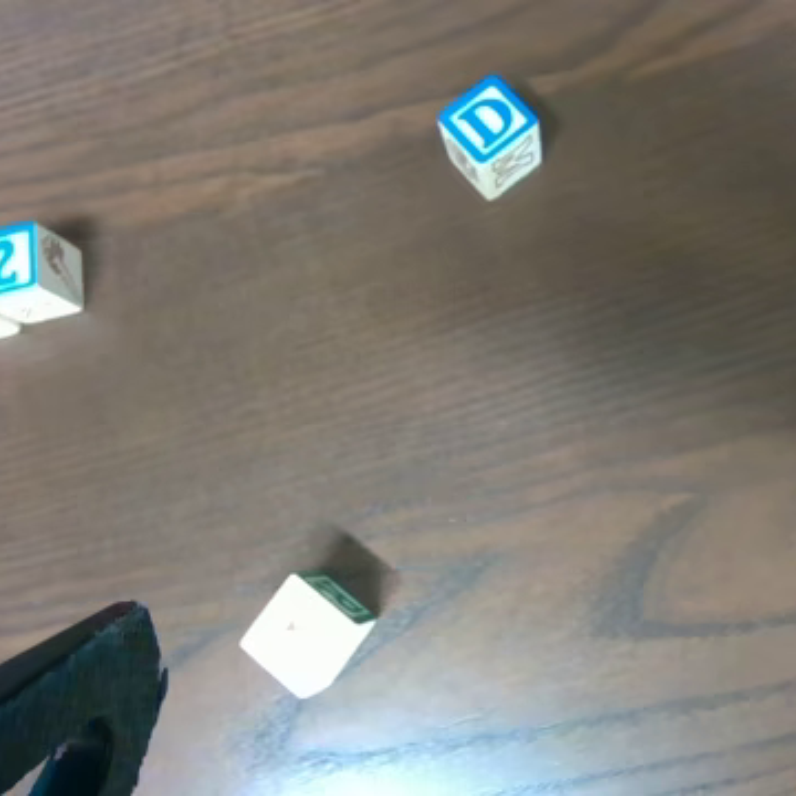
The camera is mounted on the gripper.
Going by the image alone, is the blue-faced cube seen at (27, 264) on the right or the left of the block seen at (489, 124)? Left
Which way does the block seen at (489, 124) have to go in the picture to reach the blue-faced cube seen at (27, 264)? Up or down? Down
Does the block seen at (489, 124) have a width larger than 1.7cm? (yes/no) Yes
